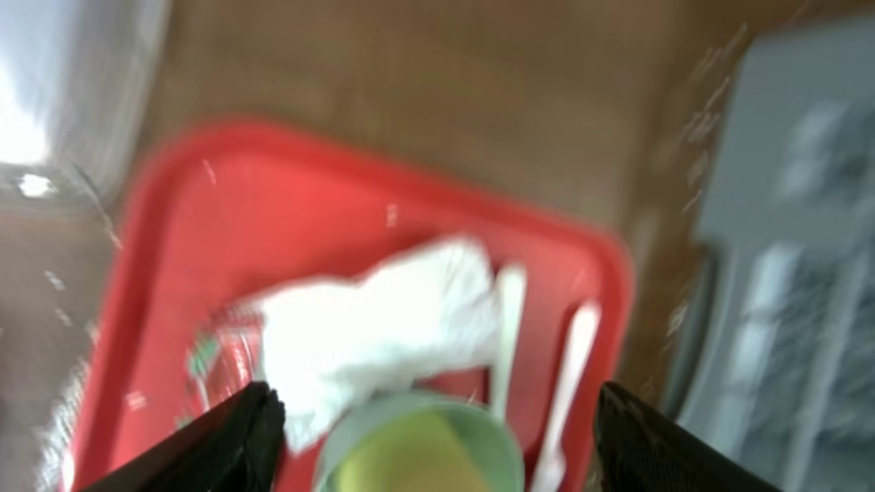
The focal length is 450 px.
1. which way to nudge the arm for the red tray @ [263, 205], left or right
left
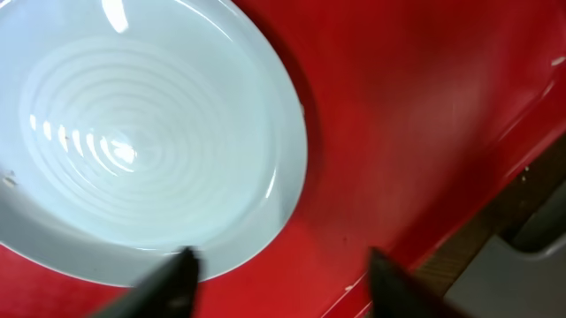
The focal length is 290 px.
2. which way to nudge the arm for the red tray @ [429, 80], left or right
right
